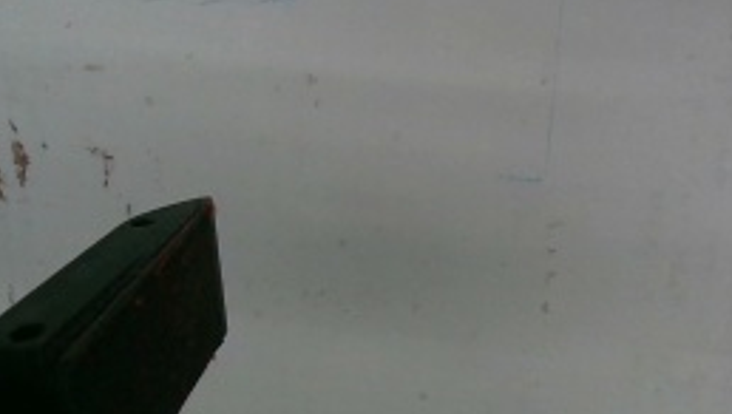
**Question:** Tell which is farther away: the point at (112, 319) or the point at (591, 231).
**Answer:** I think the point at (591, 231).

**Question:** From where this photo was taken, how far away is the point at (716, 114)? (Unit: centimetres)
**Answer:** It's 20 cm away.

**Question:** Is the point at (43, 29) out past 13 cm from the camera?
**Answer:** yes

